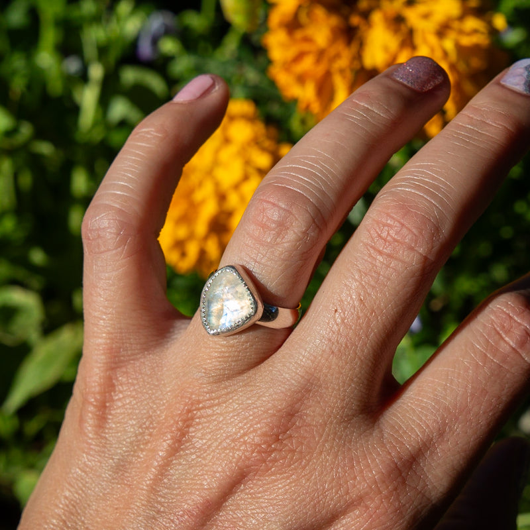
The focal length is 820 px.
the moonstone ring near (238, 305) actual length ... 0.020 m
